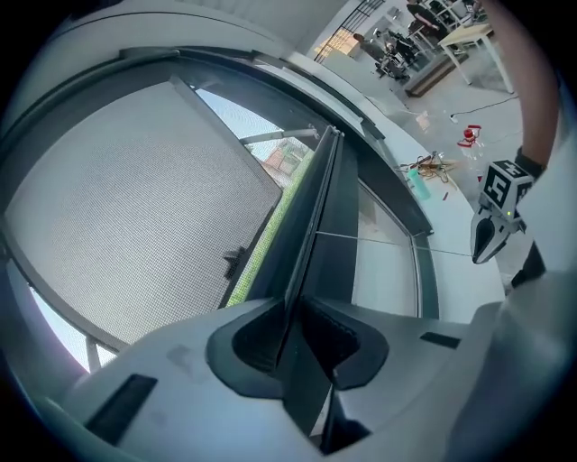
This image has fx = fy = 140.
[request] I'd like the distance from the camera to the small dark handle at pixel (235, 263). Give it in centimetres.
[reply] 43.0 cm
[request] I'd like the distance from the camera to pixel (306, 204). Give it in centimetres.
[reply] 14.7 cm
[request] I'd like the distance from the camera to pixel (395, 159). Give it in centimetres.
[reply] 109.2 cm
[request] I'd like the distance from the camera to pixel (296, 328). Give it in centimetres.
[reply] 9.6 cm
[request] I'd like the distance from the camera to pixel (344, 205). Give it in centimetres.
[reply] 20.0 cm
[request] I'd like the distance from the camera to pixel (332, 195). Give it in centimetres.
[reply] 16.9 cm
